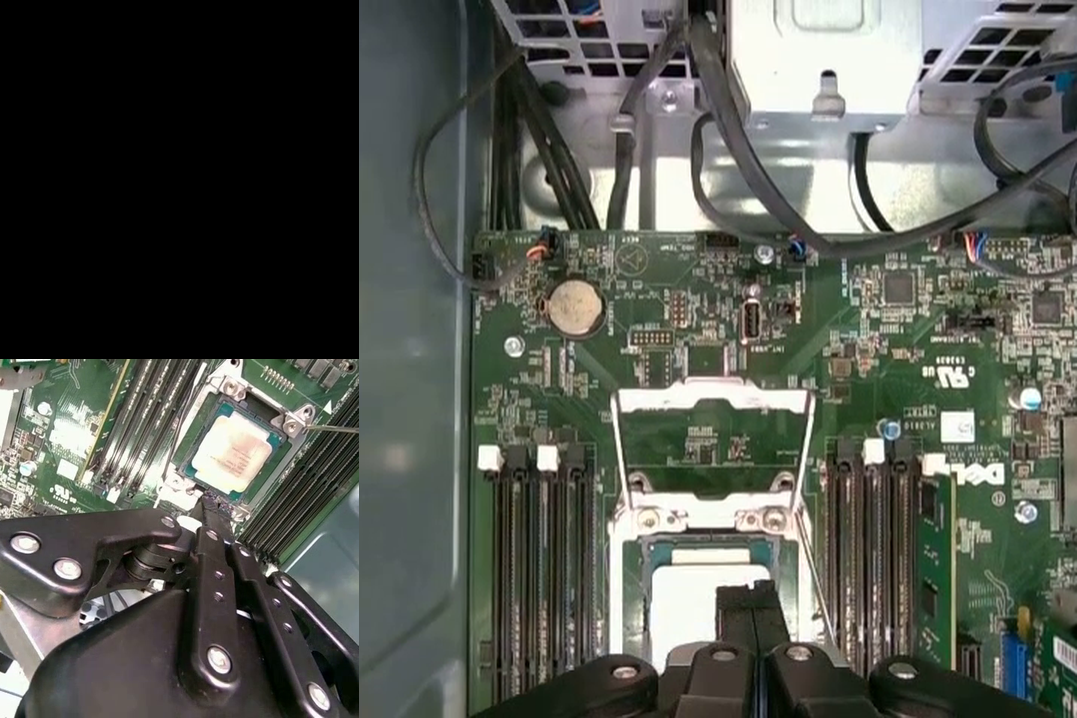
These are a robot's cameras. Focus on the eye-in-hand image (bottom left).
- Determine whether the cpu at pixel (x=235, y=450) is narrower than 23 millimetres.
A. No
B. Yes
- A.
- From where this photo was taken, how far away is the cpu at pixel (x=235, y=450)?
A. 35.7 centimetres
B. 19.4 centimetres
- B.
